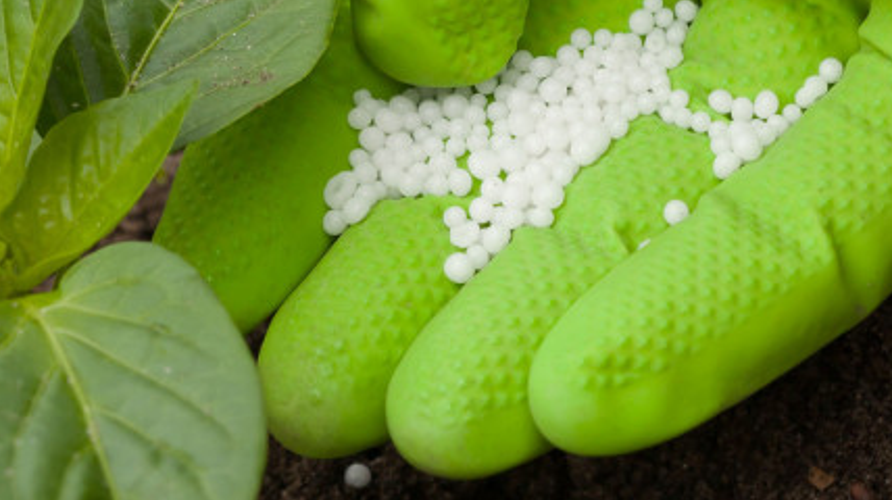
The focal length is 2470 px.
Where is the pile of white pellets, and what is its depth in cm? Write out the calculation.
Pixel: (544, 130)
Edge pixels: (326, 192), (838, 61)
Apparent size = sqrt((838 - 326)^2 + (192 - 61)^2) = 528 px
Real size ≈ 7.8 cm
Depth = focal length * real size / apparent size = 2470 * 7.8 / 528 = 36.5 cm
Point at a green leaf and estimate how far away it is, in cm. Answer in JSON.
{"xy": [101, 421], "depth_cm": 29.0}
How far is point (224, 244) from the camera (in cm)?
35.7
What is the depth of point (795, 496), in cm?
36.6
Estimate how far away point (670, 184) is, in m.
0.358
